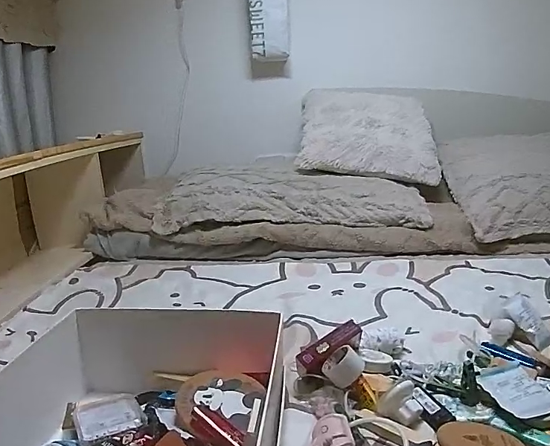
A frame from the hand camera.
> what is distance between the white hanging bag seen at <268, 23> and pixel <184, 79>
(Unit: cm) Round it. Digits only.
34
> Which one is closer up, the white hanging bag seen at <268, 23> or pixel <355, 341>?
pixel <355, 341>
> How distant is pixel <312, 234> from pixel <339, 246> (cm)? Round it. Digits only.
7
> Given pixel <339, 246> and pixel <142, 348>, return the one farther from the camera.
pixel <339, 246>
